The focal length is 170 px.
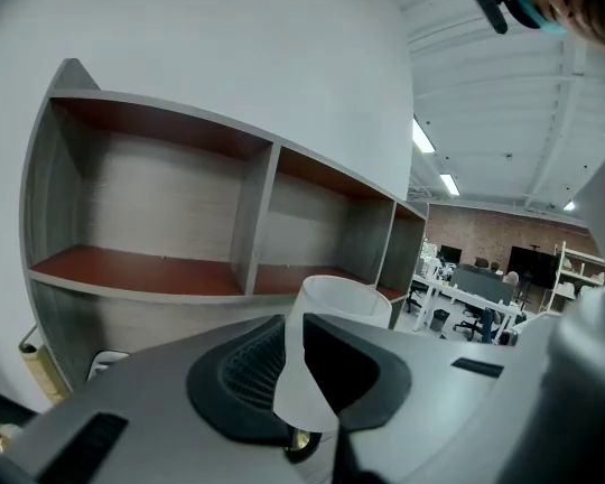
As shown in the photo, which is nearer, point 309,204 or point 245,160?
point 245,160

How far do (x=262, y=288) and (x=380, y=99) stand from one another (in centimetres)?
72.4

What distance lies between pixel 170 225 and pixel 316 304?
0.275 metres

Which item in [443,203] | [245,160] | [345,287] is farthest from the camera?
[443,203]

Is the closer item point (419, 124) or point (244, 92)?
point (244, 92)

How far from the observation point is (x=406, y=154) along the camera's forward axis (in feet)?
2.034

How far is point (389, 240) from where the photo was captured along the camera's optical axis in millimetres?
622

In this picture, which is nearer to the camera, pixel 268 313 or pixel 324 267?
pixel 268 313

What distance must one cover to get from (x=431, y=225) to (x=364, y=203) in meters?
4.925

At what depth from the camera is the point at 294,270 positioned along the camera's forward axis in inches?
14.67

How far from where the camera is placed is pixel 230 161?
0.934ft

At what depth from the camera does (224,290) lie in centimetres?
21.1

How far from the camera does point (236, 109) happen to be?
0.258 meters

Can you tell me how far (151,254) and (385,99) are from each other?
0.863 meters

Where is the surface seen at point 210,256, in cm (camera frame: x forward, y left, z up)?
(29.8, 17.7, -2.8)

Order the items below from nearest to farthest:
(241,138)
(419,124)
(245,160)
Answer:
(241,138)
(245,160)
(419,124)

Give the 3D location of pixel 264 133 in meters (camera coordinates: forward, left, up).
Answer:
(0.184, 0.045, 0.135)

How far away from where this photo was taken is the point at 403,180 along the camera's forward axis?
25.10 inches

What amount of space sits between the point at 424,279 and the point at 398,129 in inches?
85.11

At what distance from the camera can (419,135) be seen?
164.8 centimetres

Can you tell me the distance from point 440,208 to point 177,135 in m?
5.433

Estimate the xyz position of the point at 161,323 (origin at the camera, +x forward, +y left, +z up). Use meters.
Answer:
(0.265, 0.285, -0.172)

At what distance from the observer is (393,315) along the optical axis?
0.570 meters
